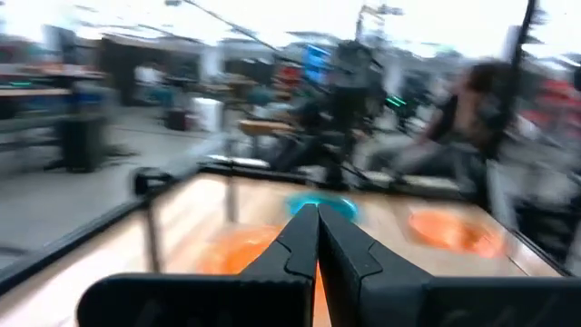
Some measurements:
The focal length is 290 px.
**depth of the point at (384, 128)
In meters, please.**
The camera is 1.995 m from the point at (384, 128).

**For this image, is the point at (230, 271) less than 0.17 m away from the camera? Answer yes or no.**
No

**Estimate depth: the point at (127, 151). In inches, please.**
I'd estimate 146.8 in.

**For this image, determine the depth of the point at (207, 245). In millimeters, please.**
The depth is 469 mm.

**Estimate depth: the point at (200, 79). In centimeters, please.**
437.6 cm from the camera.

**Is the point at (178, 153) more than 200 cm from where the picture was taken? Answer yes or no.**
Yes

